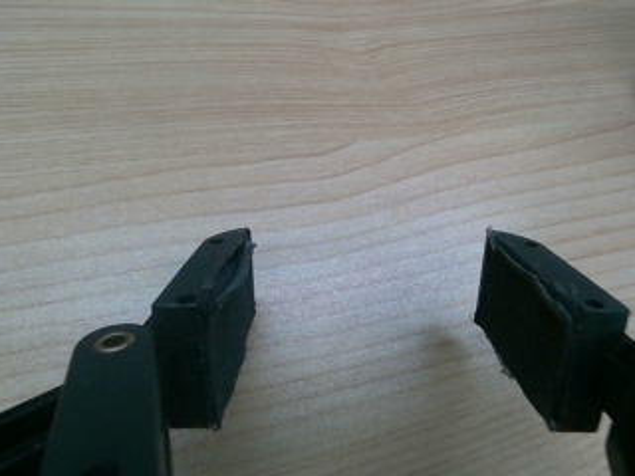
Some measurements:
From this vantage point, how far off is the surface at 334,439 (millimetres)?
96 millimetres
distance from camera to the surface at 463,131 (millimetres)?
152 millimetres
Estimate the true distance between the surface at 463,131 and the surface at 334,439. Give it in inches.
4.4 inches
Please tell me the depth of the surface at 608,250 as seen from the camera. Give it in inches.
5.1 inches
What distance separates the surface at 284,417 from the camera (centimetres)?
9.8 centimetres
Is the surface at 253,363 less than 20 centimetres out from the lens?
yep
